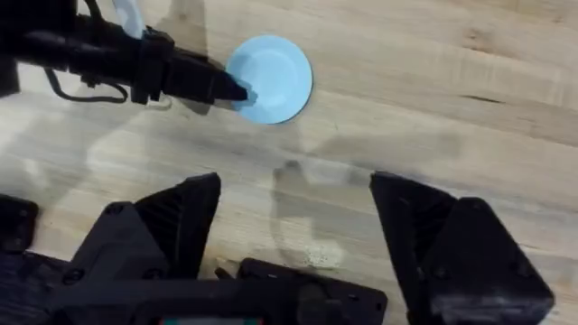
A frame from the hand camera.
**Let me know the depth of the point at (16, 134). (in centimetres) Digits only.**
46.0

**Could you work out the distance between the point at (355, 173) and the point at (440, 61)? (in centimetres) Digits only.**
18.0

**Depth of the point at (440, 61) from the viewer? (in centimetres) Digits only.**
42.3

**Taking depth into account, what's the distance between the point at (284, 168) and the point at (496, 212)? (in centimetres) Digits only.**
28.2

**In three-dimensional space, how far apart are the point at (498, 63) and the point at (79, 108)? (in centimetres) Digits only.**
55.8

**The point at (284, 168): less than 20 cm from camera? (Y/N)**
N

**Can you tell how far the point at (79, 108) is from the camera? (in centimetres) Digits only.**
45.3

